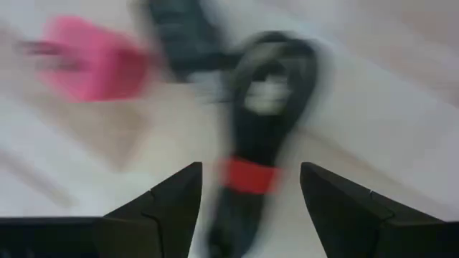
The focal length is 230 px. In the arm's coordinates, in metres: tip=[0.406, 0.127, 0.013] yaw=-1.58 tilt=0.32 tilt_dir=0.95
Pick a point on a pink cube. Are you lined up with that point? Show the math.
Pink cube: pixel (107, 77)
Spot straight below the gripper: (253, 168)
Error right in the image ≈ -0.068 m
Error up in the image ≈ 0.043 m
Image right, in the arm's axes = (cos(yaw), sin(yaw)) = (cos(-1.58), sin(-1.58)) = (-0.009, -1.000)
Image up, in the arm's axes = (-sin(yaw), cos(yaw)) = (1.000, -0.009)
Move = error right · image right + error up · image up = -0.068 · (-0.009, -1.000) + 0.043 · (1.000, -0.009) = (0.044, 0.068) m
Target = tip + move = (0.406, 0.127) + (0.044, 0.068) = (0.450, 0.195) m
Distance to move = √(0.044² + 0.068²) = 0.081 m
Lined up (within 0.02 m)? 0.081 ≥ 0.02, so no
